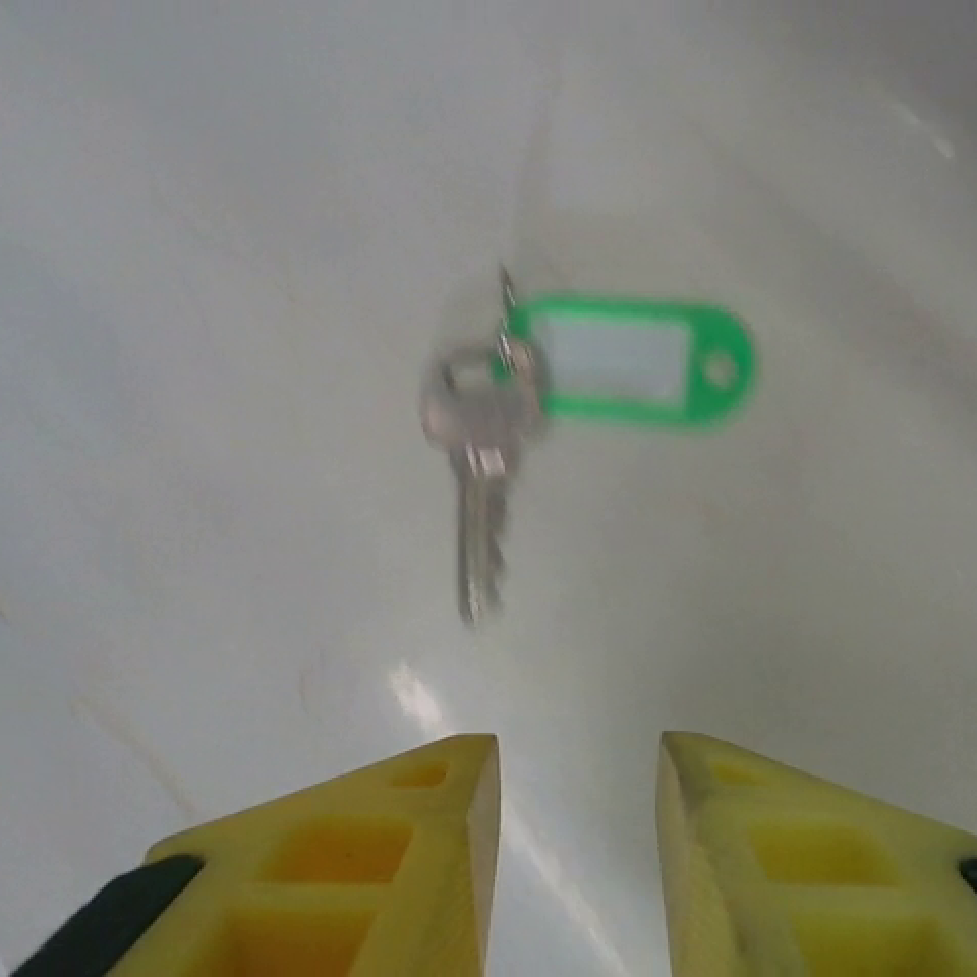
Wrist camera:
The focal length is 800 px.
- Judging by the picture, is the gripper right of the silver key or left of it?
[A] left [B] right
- B
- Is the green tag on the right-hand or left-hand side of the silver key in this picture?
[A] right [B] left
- A
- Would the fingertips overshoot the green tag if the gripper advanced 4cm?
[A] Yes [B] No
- B
